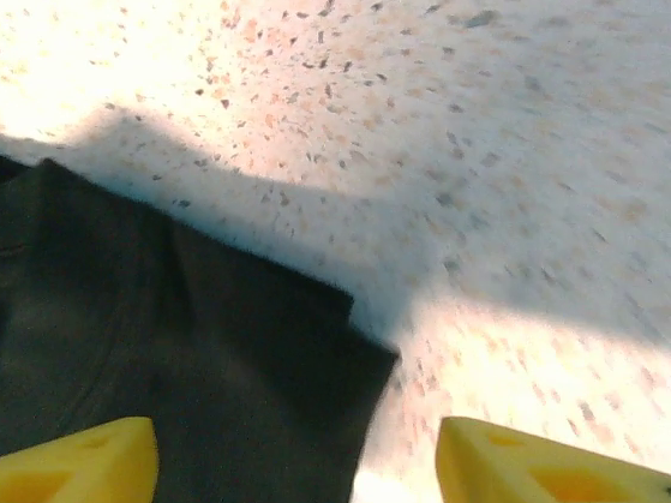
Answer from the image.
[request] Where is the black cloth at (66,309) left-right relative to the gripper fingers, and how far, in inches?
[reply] It comes to 2.6 inches left.
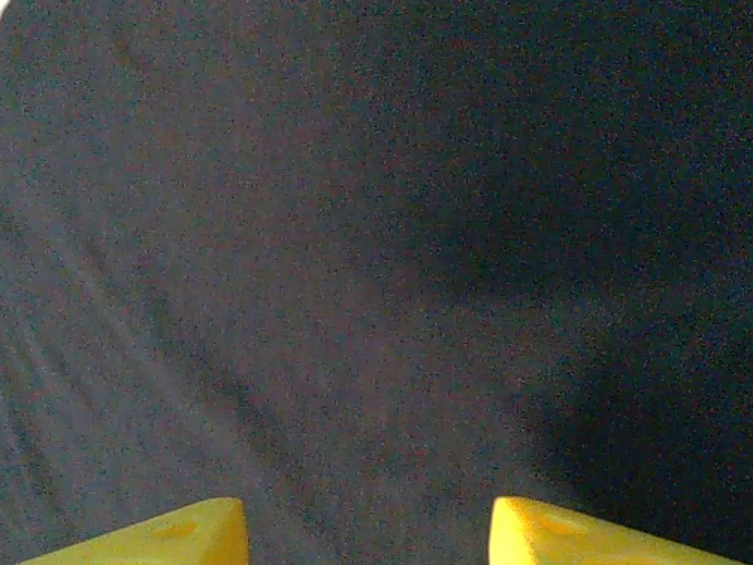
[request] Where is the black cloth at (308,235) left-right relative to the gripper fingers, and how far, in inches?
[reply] It comes to 0.6 inches left.
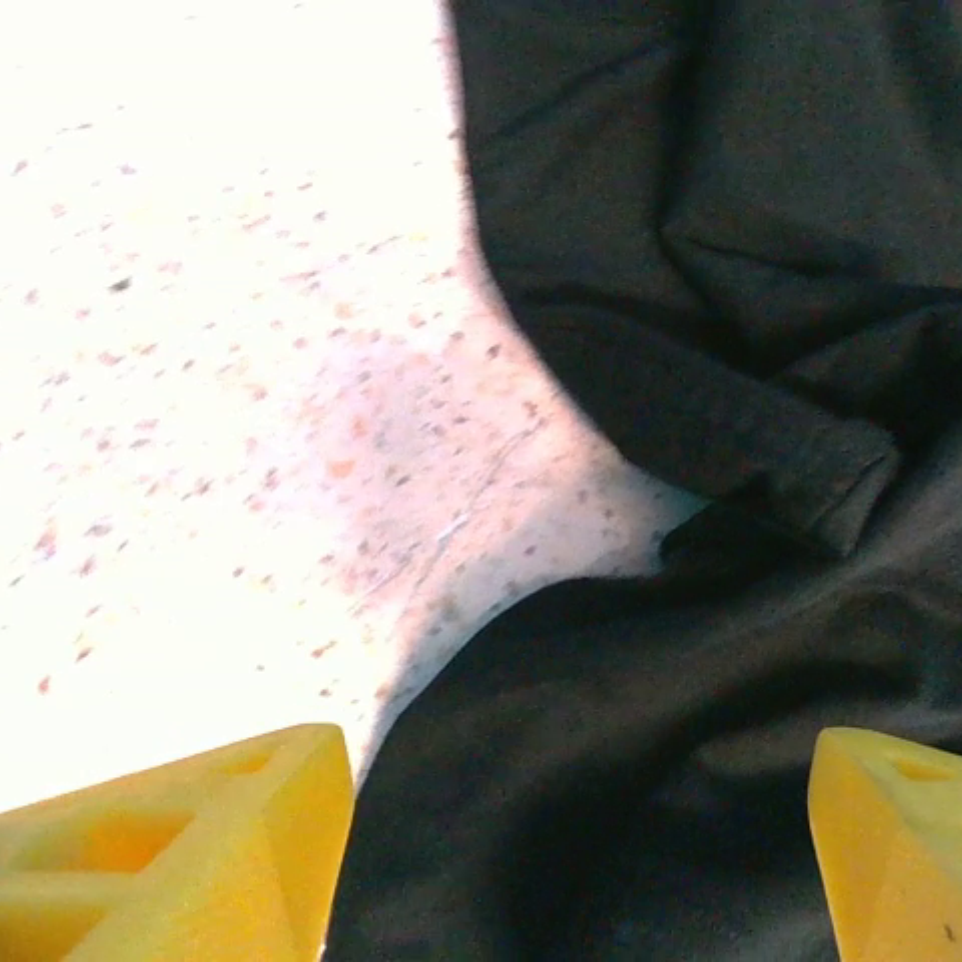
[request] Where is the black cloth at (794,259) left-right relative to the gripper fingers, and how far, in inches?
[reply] It comes to 2.0 inches right.
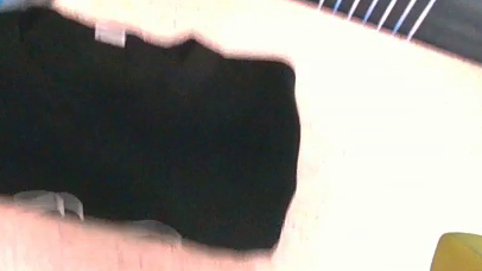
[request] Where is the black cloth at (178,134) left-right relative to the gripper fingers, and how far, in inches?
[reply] It comes to 0.7 inches left.
